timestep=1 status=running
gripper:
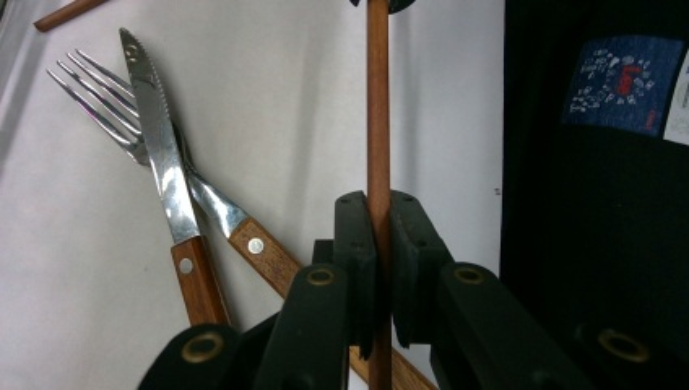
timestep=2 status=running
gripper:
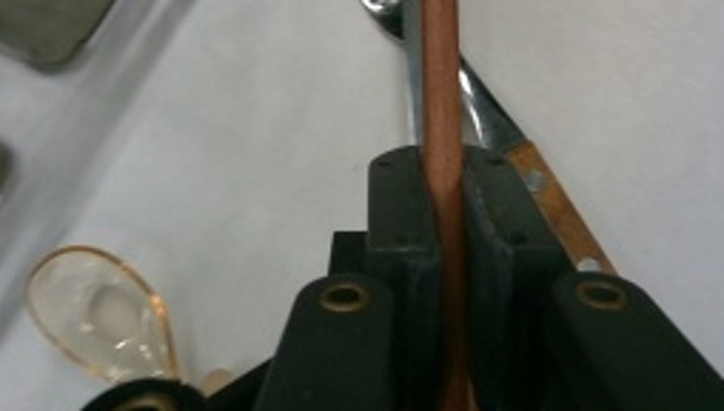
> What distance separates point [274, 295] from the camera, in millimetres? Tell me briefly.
Roughly 175 millimetres.
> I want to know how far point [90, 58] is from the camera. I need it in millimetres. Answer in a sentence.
It's about 197 millimetres away.
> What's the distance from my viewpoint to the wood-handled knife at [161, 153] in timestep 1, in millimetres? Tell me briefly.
Somewhere near 147 millimetres.
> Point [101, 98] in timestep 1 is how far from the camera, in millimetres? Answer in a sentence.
Its depth is about 160 millimetres.
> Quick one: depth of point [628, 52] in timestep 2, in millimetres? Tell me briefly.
Roughly 186 millimetres from the viewpoint.
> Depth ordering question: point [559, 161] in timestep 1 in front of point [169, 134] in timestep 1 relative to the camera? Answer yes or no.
no
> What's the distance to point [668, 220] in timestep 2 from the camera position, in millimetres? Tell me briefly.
172 millimetres.
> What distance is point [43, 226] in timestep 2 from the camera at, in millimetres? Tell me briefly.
About 184 millimetres from the camera.
